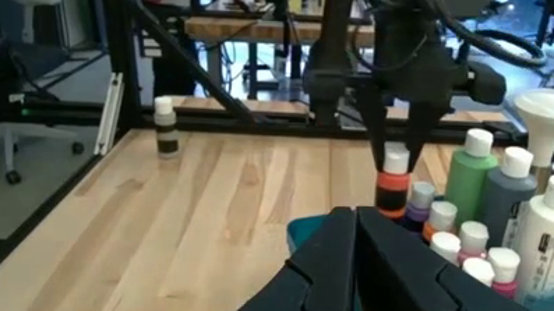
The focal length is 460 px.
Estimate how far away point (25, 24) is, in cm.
292.4
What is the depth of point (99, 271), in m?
0.501
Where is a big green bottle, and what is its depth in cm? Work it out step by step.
Position in the image: (472, 162)
Endpoints: (449, 170), (482, 185)
Size in pixels = √((482 - 449)² + (185 - 170)²) = 36 px
Actual size ≈ 3.8 cm
Depth = focal length × actual size / size in pixels = 460 × 3.8 / 36 = 48.6 cm
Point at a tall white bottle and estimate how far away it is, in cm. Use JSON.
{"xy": [553, 221], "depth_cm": 39.2}
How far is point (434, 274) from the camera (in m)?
0.071
